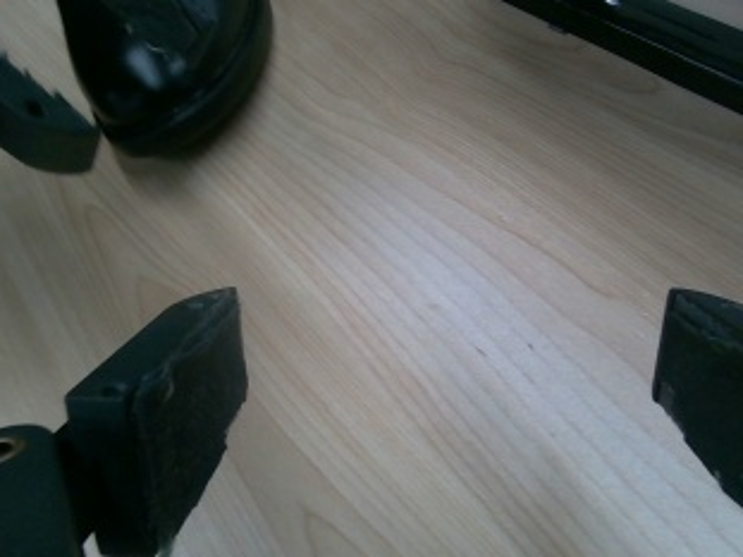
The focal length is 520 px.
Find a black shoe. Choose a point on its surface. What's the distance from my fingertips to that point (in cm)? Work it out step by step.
Where the fingertips would meet: at (448, 316), depth ≈ 11.2 cm
Black shoe: at (177, 101), depth ≈ 22.3 cm
Forward = object depth - fingertip depth = 22.3 - 11.2 = 11.1 cm
Right of the fingertips ≈ -10.8 cm
Down from the fingertips ≈ -8.6 cm
Total distance = sqrt(forward^2 + right^2 + down^2) = sqrt(11.1^2 + (-10.8)^2 + (-8.6)^2) = 17.7 cm
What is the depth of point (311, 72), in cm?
26.9
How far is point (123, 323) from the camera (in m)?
0.218
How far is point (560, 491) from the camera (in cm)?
16.1
